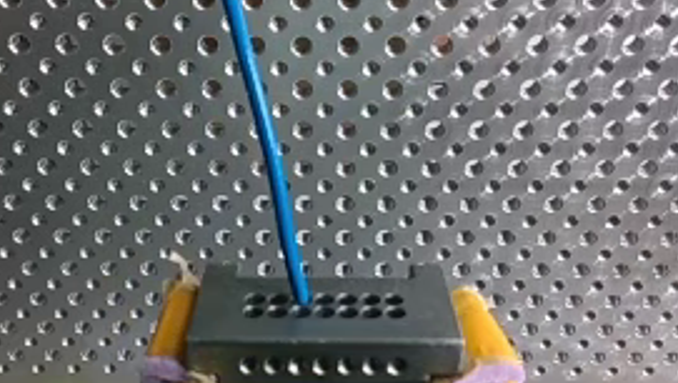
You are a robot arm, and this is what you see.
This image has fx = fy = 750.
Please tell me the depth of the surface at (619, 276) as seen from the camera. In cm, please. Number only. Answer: 38.0
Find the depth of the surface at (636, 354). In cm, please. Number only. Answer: 41.1
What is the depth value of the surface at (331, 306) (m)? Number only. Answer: 0.114
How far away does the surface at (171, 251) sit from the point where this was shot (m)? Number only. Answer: 0.371
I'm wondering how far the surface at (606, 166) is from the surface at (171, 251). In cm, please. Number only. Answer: 21.1
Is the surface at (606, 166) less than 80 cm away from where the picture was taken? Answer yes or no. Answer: Yes
